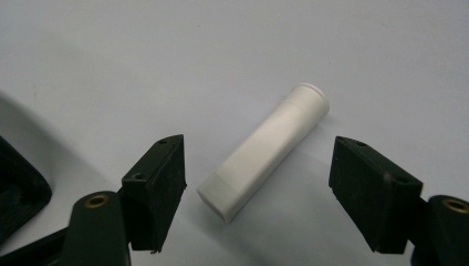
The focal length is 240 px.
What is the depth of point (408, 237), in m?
0.067
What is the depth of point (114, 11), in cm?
24.2
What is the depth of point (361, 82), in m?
0.178
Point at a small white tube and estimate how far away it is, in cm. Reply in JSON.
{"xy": [267, 147], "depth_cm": 12.5}
